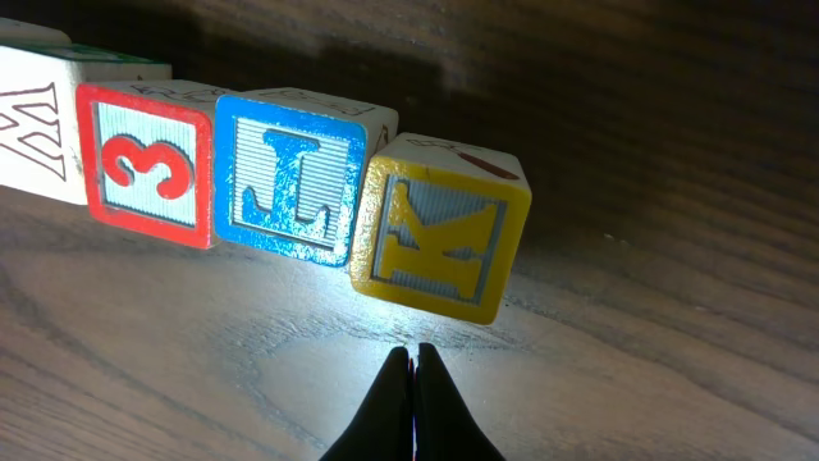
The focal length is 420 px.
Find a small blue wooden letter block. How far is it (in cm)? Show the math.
Location: (300, 136)
Edges: (215, 156), (359, 187)
Size in the image = sqrt((359 - 215)^2 + (187 - 156)^2) = 147 px
Physical size: about 2.8 cm
Distance from the camera = focal length * physical size / size in the image = 420 * 2.8 / 147 = 8.0 cm
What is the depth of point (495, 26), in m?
0.090
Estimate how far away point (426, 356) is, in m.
0.089
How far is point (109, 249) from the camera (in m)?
0.129
